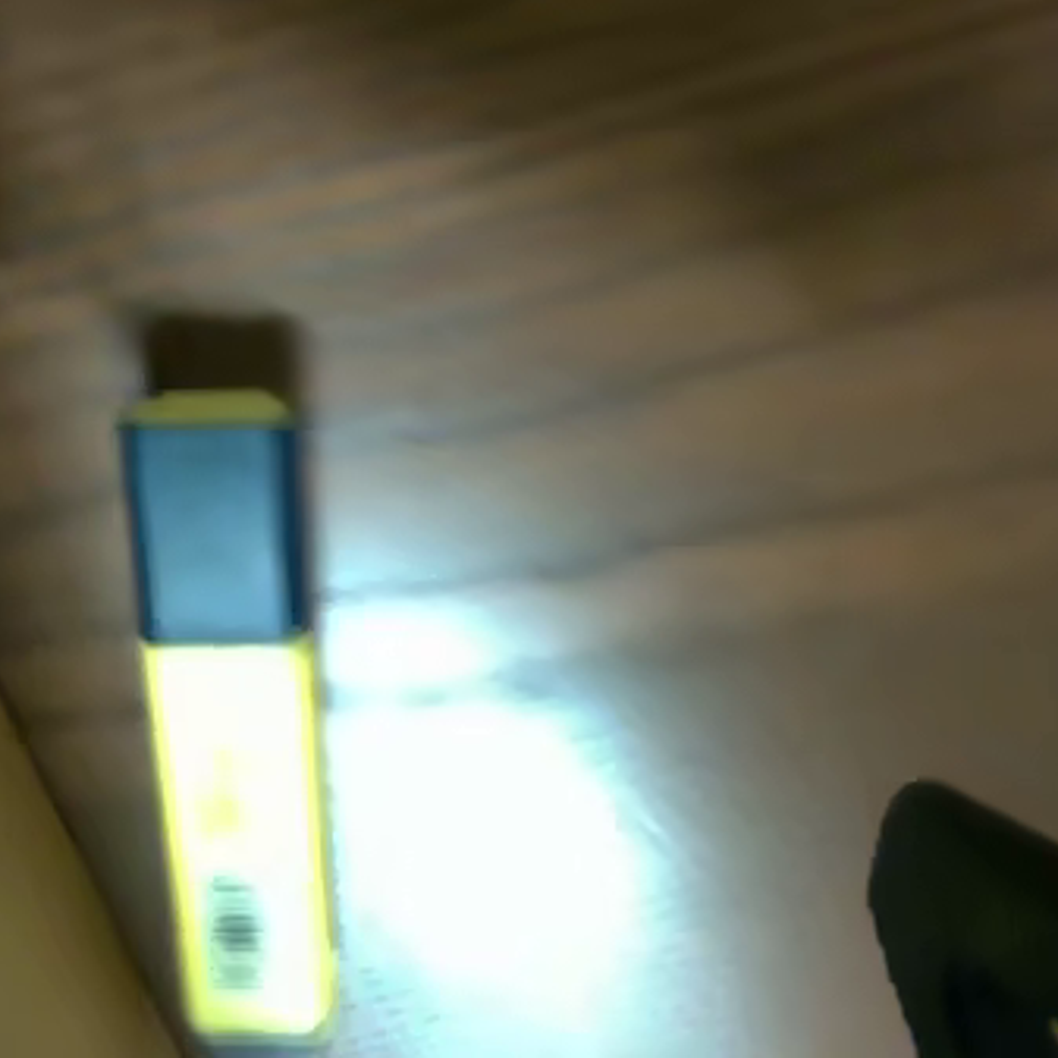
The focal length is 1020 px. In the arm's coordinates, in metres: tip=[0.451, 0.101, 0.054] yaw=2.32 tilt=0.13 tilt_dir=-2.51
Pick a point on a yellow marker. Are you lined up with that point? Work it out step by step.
Yellow marker: pixel (208, 441)
Where the gripper would land: (400, 585)
Error right in the image ≈ -0.025 m
Error up in the image ≈ 0.027 m
Image right, in the arm's axes = (cos(yaw), sin(yaw)) = (cos(2.32), sin(2.32)) = (-0.681, 0.732)
Image up, in the arm's axes = (-sin(yaw), cos(yaw)) = (-0.732, -0.681)
Move = error right * image right + error up * image up = -0.025 * (-0.681, 0.732) + 0.027 * (-0.732, -0.681) = (-0.003, -0.037) m
Goal = tip + move = (0.451, 0.101) + (-0.003, -0.037) = (0.448, 0.064) m
Length of the move = sqrt((-0.003)^2 + (-0.037)^2) = 0.037 m
Lined up (within 0.02 m)? 0.037 >= 0.02, so no
